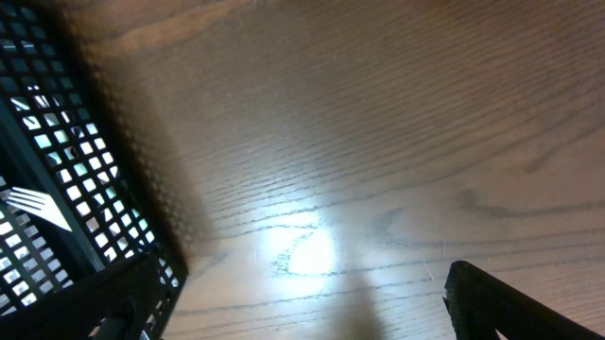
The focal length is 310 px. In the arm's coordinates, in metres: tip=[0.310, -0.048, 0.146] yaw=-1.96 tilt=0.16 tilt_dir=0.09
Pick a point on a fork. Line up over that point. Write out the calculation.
Fork: at (34, 202)
Spot straight below the gripper: (315, 155)
Error right in the image ~ -0.242 m
Error up in the image ~ -0.043 m
Image right, in the arm's axes = (cos(yaw), sin(yaw)) = (cos(-1.96), sin(-1.96)) = (-0.379, -0.925)
Image up, in the arm's axes = (-sin(yaw), cos(yaw)) = (0.925, -0.379)
Move = error right * image right + error up * image up = -0.242 * (-0.379, -0.925) + (-0.043) * (0.925, -0.379) = (0.052, 0.240) m
Target = tip + move = (0.310, -0.048) + (0.052, 0.240) = (0.362, 0.192) m
Length of the move = sqrt(0.052**2 + 0.240**2) = 0.246 m
Lined up already (within 0.02 m)? 0.246 >= 0.02, so no
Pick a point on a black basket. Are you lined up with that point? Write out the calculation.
Black basket: at (63, 157)
Spot straight below the gripper: (315, 155)
Error right in the image ~ -0.162 m
Error up in the image ~ 0.011 m
Image right, in the arm's axes = (cos(yaw), sin(yaw)) = (cos(-1.96), sin(-1.96)) = (-0.379, -0.925)
Image up, in the arm's axes = (-sin(yaw), cos(yaw)) = (0.925, -0.379)
Move = error right * image right + error up * image up = -0.162 * (-0.379, -0.925) + 0.011 * (0.925, -0.379) = (0.072, 0.146) m
Target = tip + move = (0.310, -0.048) + (0.072, 0.146) = (0.382, 0.098) m
Length of the move = sqrt(0.072**2 + 0.146**2) = 0.163 m
Lined up (within 0.02 m)? 0.163 >= 0.02, so no
